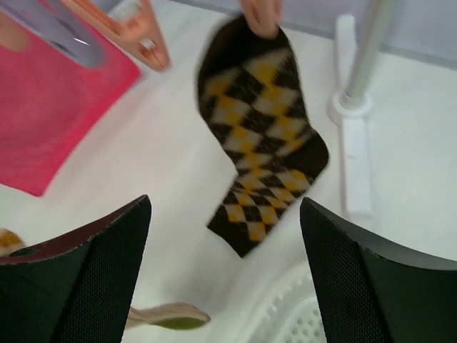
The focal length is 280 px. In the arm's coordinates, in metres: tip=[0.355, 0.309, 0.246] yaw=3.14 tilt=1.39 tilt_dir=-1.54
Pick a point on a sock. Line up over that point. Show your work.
Sock: pixel (251, 103)
Going straight down, the gripper lands at: (262, 274)
Offset right in the picture ≈ 0.017 m, ignoring height (the point only appears left of the landing spot because of the viewpoint)
Offset up in the picture ≈ 0.075 m
Picture right, in the arm's axes = (cos(yaw), sin(yaw)) = (cos(3.14), sin(3.14)) = (-1.000, 0.002)
Picture up, in the arm's axes = (-sin(yaw), cos(yaw)) = (-0.002, -1.000)
Move = offset right * picture right + offset up * picture up = 0.017 * (-1.000, 0.002) + 0.075 * (-0.002, -1.000) = (-0.017, -0.075) m
New position = tip + move = (0.355, 0.309) + (-0.017, -0.075) = (0.338, 0.234) m
Length of the move = sqrt((-0.017)^2 + (-0.075)^2) = 0.077 m
Lined up before moving (within 0.02 m)? 0.077 >= 0.02, so no
